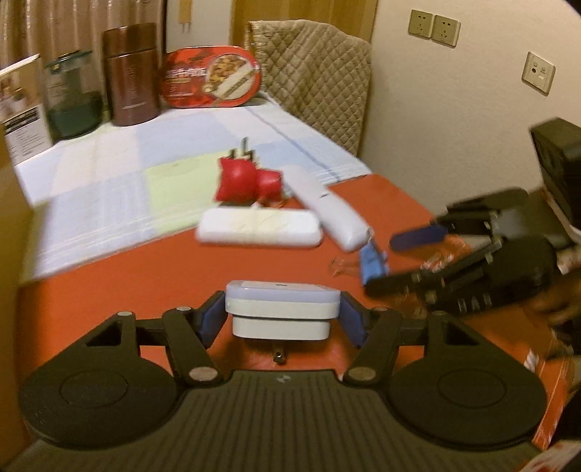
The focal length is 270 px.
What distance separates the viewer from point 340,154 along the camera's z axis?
396 mm

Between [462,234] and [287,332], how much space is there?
0.169 metres

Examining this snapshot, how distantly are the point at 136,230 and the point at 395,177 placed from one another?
2.825 feet

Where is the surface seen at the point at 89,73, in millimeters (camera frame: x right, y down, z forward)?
(-360, -291, 338)

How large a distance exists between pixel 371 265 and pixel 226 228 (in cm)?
13.1

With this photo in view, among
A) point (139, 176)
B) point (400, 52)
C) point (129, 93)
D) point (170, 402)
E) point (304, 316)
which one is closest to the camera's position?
point (170, 402)

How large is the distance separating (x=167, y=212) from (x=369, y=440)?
10.63 inches

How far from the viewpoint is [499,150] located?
1.778 ft

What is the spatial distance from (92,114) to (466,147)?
925 mm

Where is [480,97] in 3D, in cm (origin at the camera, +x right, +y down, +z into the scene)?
(53.8, -36.5, 52.8)

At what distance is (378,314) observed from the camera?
0.105 meters

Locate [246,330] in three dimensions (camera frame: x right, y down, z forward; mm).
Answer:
(-19, 50, 128)

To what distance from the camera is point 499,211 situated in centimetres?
16.7

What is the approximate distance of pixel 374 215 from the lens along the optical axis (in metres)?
0.296

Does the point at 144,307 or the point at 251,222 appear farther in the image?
the point at 251,222

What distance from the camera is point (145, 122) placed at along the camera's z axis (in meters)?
0.430

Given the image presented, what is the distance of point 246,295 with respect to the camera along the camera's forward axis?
127 mm

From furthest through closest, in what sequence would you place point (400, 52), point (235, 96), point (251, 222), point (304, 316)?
point (400, 52) → point (235, 96) → point (251, 222) → point (304, 316)

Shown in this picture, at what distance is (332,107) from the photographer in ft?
2.426

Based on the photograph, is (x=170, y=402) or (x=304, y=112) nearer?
(x=170, y=402)

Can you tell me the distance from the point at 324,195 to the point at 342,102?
59.1cm

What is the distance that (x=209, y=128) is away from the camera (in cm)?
42.2

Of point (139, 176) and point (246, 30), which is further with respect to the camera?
point (246, 30)
